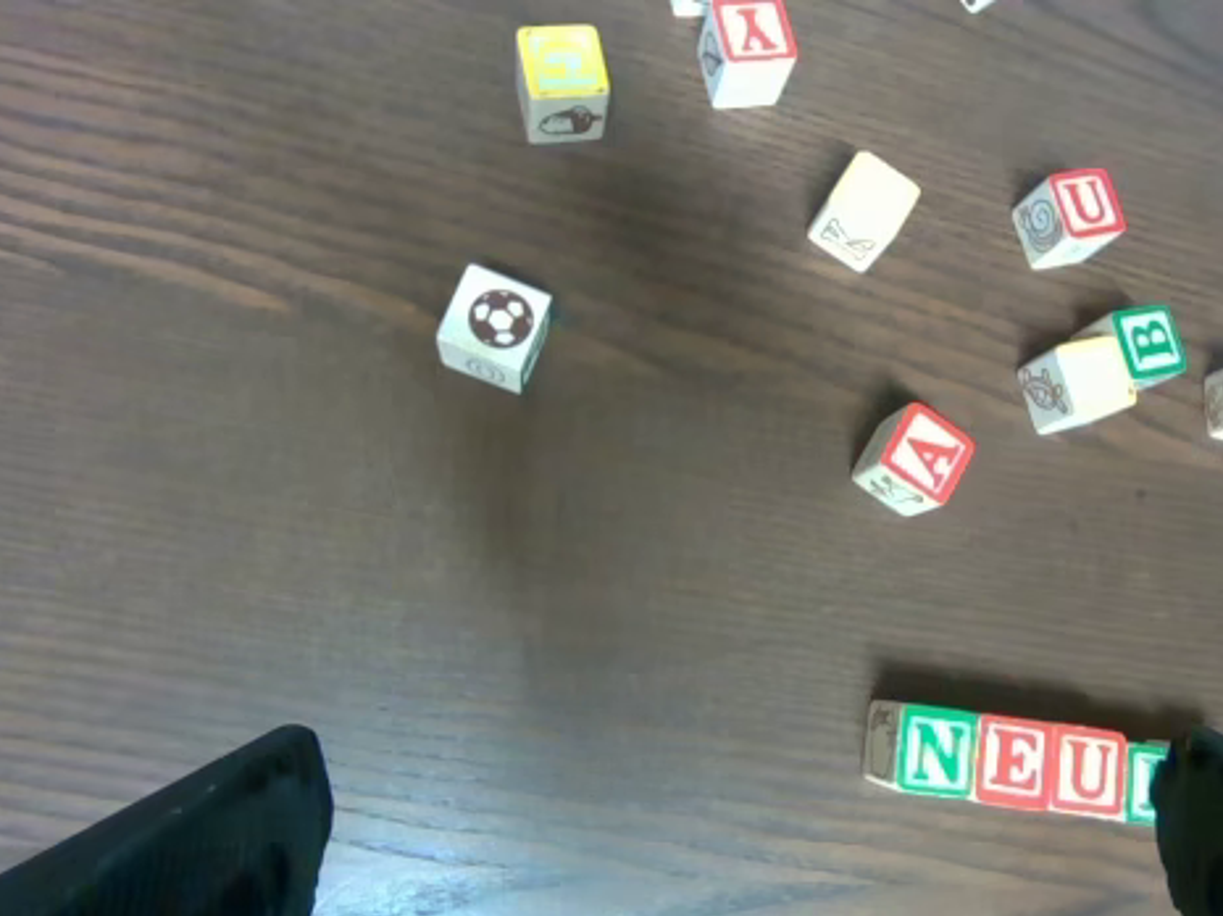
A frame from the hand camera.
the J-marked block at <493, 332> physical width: 0.032 m.
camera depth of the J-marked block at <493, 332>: 0.288 m.
